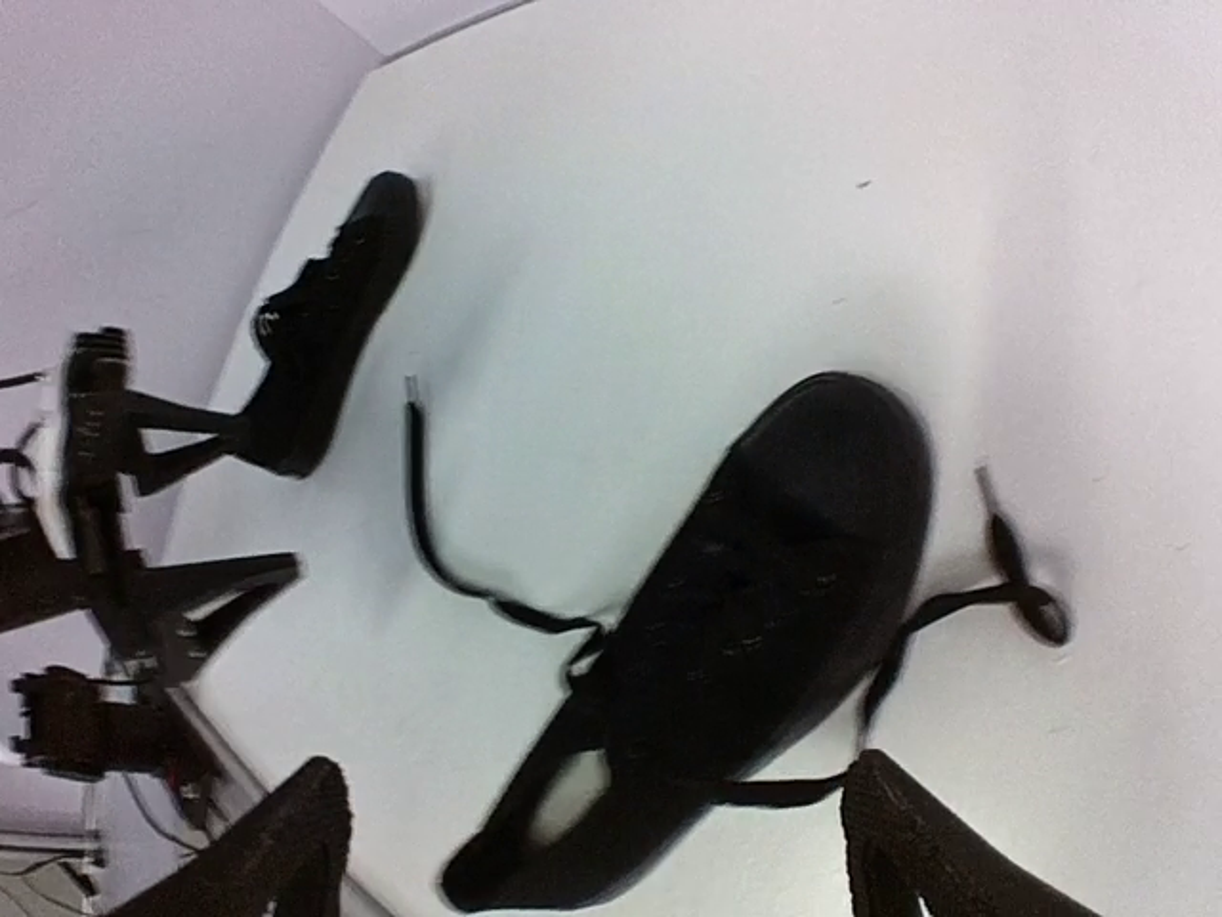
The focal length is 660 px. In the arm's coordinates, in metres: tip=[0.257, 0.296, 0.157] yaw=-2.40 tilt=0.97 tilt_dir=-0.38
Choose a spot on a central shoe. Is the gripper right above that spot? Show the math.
Central shoe: at (770, 606)
Going straight down, the gripper lands at: (836, 727)
Error right in the picture ≈ -0.011 m
Error up in the picture ≈ 0.044 m
Picture right, in the arm's axes = (cos(yaw), sin(yaw)) = (cos(-2.40), sin(-2.40)) = (-0.737, -0.675)
Picture up, in the arm's axes = (-sin(yaw), cos(yaw)) = (0.675, -0.737)
Move = error right * picture right + error up * picture up = -0.011 * (-0.737, -0.675) + 0.044 * (0.675, -0.737) = (0.038, -0.025) m
New position = tip + move = (0.257, 0.296) + (0.038, -0.025) = (0.295, 0.271) m
Distance to move = sqrt(0.038^2 + (-0.025)^2) = 0.045 m
Lined up (within 0.02 m)? 0.045 >= 0.02, so no
